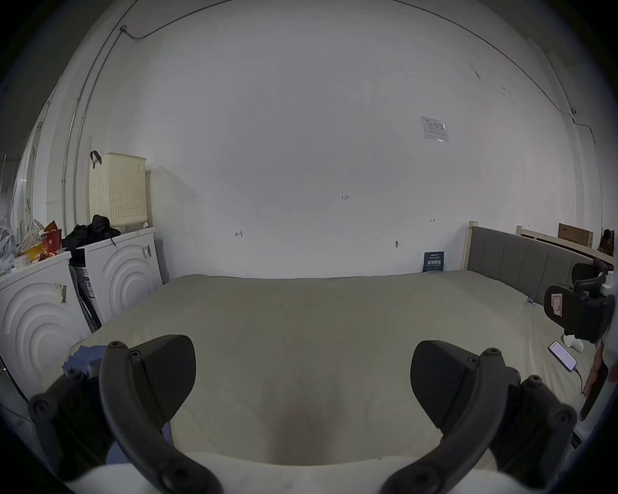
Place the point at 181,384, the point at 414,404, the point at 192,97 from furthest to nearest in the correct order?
the point at 192,97 > the point at 414,404 > the point at 181,384

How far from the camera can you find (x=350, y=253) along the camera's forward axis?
3.756ft

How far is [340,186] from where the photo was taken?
1.07 m

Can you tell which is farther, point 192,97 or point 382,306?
point 192,97

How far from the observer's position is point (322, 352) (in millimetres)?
502

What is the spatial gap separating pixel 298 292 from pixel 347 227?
1.557 ft

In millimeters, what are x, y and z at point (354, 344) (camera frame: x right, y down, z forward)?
(138, 295, 526)

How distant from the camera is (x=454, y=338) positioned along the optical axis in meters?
0.47

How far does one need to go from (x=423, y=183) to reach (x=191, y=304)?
1.46m

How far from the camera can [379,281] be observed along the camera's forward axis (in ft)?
3.34

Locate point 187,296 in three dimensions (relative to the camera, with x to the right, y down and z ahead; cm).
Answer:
(-60.0, 24.6, 81.8)

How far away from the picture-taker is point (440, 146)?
3.296ft

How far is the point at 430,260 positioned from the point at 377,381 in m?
1.05

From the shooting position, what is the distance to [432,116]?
96.0 centimetres

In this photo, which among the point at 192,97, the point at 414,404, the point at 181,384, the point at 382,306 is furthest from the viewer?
the point at 192,97

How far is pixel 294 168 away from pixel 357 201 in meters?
0.41

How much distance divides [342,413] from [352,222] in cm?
96.2

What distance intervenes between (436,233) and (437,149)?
572 mm

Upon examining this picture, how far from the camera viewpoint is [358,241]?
1132 millimetres

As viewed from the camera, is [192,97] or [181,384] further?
[192,97]

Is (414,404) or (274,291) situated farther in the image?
(274,291)

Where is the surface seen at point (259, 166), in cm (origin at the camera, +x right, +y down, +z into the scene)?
(-28.7, -47.1, 104.5)

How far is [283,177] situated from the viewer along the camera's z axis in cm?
106.0
